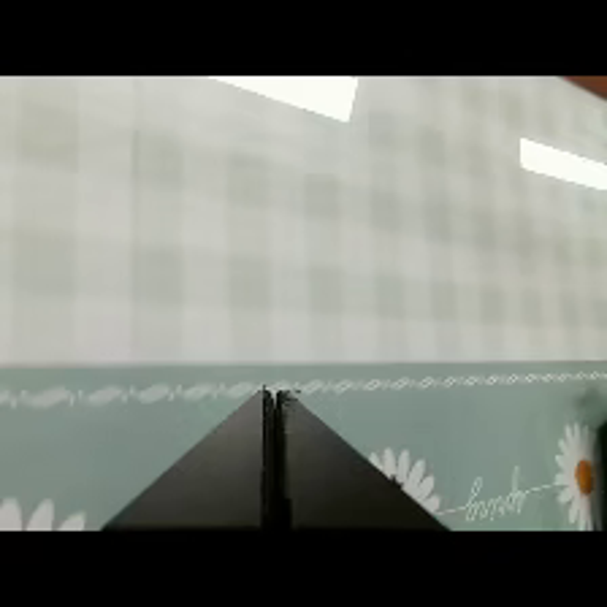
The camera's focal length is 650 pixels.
How far back from the point at (85, 402) is the point at (283, 337) along the optical axis?
[A] 9.3 cm
[B] 4.6 cm
A

How far back from the point at (36, 475) is the point at (456, 475) along the optical axis?
[A] 21.1 cm
[B] 10.6 cm
[C] 2.6 cm
[D] 5.3 cm
A

How far back from the point at (52, 275) is the point at (480, 329) along the optical axis?
[A] 25.0 cm
[B] 56.4 cm
[C] 16.7 cm
[D] 37.6 cm
A

In the actual world, the point at (85, 402) is how far from the point at (480, 329)?
[A] 40.3 cm
[B] 25.0 cm
A

Guess how far the point at (518, 331) is from the lens.
[A] 68.2 cm
[B] 28.9 cm
[C] 44.4 cm
[D] 18.8 cm
A

What is the distance between the point at (456, 475) and the point at (283, 337), measured point to point?
[A] 66.6 cm
[B] 38.6 cm
[C] 13.0 cm
[D] 22.4 cm
D

